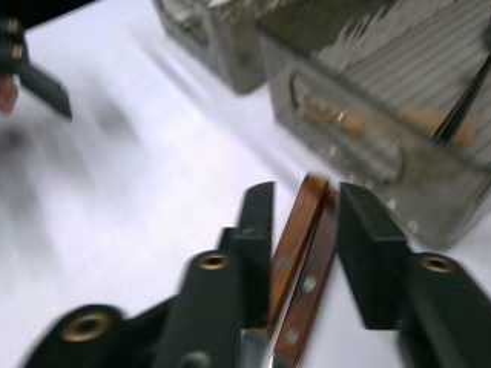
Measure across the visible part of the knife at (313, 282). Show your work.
Physical size ≈ 1.4 cm
Opposite edges: (298, 277), (324, 286)
Size in pixels = sqrt((324 - 298)^2 + (286 - 277)^2) = 28 px
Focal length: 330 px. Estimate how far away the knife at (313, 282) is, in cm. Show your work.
Depth = focal length * physical size / size in pixels = 330 * 1.4 / 28 = 16.5 cm
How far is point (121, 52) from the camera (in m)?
0.342
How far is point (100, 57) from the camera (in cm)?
34.4
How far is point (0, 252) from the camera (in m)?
0.221
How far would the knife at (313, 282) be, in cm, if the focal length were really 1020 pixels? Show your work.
Depth = focal length * physical size / size in pixels = 1020 * 1.4 / 28 = 51.0 cm
